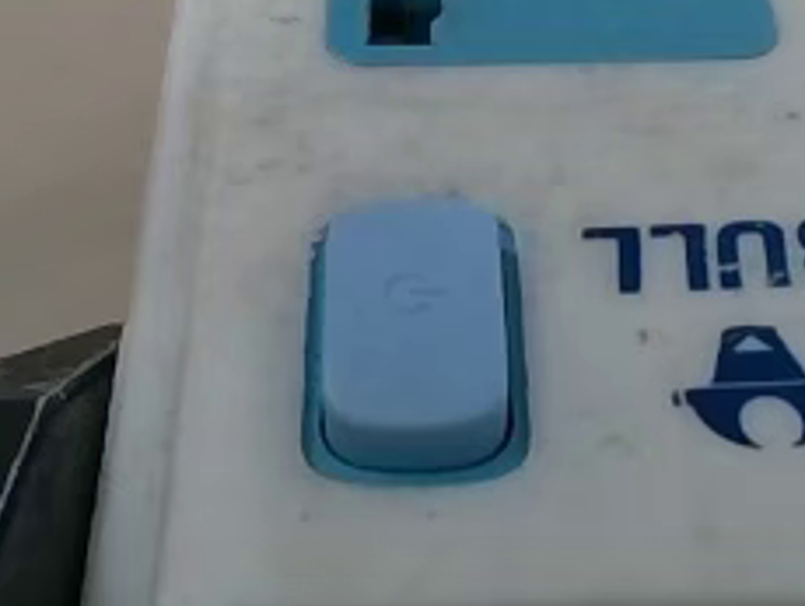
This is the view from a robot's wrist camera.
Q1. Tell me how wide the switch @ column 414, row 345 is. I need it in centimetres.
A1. 1.1 centimetres

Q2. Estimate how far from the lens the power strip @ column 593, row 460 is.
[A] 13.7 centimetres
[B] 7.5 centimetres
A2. B

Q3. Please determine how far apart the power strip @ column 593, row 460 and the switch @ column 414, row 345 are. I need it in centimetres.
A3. 1.2 centimetres

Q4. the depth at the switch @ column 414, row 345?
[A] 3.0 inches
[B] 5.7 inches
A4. A

